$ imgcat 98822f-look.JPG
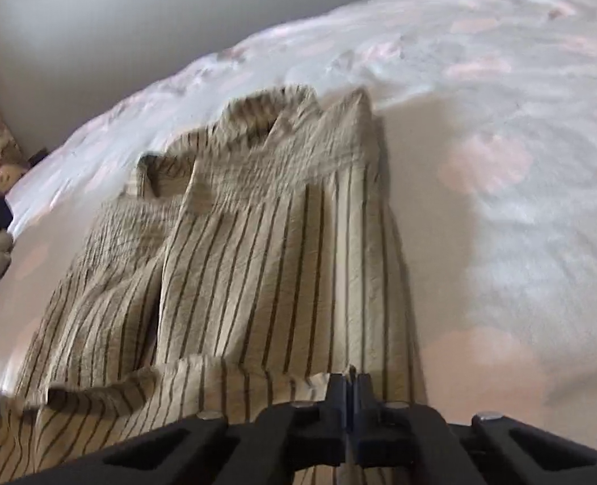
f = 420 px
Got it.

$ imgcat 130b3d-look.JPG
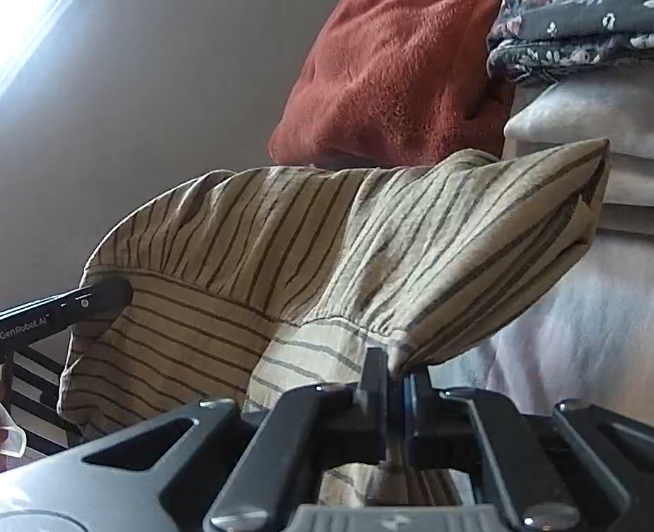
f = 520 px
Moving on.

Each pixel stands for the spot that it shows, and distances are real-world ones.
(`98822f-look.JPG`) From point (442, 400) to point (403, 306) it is 6 centimeters.
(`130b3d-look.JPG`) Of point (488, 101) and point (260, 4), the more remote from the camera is point (260, 4).
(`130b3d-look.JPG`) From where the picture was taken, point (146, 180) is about 115 centimeters away.
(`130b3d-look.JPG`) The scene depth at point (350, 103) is 36 centimeters.
